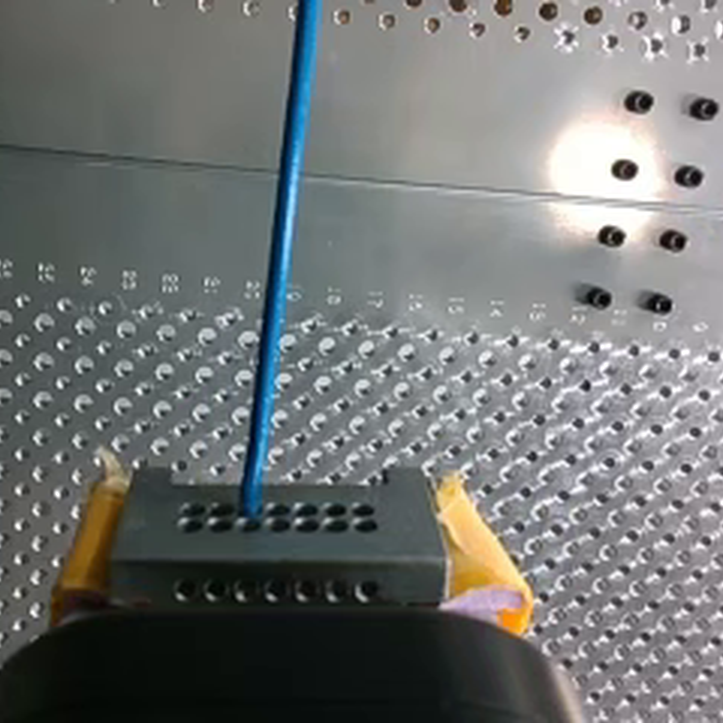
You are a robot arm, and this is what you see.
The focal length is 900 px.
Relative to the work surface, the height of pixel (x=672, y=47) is 0 mm.
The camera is 432 mm above the work surface.
